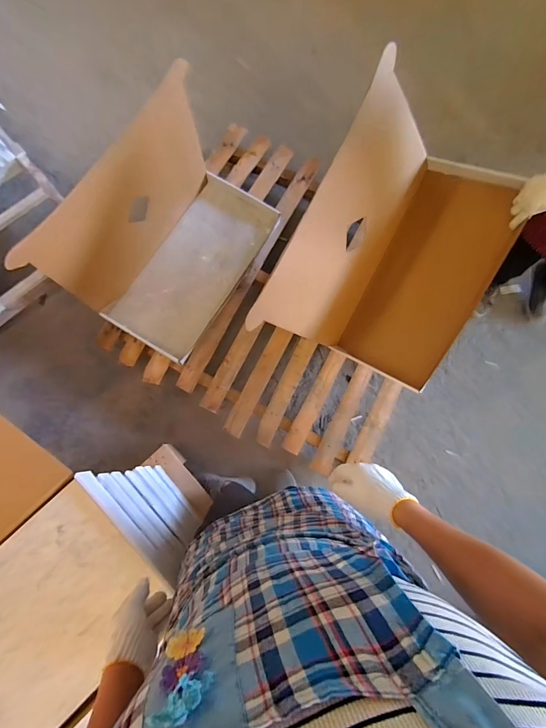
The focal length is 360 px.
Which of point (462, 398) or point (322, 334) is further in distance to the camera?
point (462, 398)

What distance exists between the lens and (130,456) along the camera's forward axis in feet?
4.131

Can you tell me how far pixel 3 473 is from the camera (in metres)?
1.005

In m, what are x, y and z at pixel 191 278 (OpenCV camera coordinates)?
(-0.286, -0.300, 1.244)

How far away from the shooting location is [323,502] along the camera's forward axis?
0.649m

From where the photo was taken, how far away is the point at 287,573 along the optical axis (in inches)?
10.94

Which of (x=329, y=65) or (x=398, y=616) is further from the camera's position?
(x=329, y=65)

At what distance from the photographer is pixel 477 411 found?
1291mm

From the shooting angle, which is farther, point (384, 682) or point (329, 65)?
point (329, 65)

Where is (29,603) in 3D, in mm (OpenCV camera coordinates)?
(-452, 443, 657)

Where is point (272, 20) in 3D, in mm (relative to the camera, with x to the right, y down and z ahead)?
(-2, -1964, 2032)

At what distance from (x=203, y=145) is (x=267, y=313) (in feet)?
3.889

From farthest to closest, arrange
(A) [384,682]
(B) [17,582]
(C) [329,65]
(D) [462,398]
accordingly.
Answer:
(C) [329,65]
(D) [462,398]
(B) [17,582]
(A) [384,682]

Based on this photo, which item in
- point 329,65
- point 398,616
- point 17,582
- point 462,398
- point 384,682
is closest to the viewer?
point 384,682

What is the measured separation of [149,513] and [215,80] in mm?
2107

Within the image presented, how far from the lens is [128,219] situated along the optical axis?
3.493 ft

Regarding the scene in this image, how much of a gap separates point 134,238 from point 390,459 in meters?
1.147

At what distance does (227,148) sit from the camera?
1395 millimetres

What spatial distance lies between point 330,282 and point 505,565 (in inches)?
31.27

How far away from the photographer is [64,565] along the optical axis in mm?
669

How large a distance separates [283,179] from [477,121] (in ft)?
3.184

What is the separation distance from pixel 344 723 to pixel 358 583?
0.077 m

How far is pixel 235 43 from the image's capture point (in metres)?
1.958
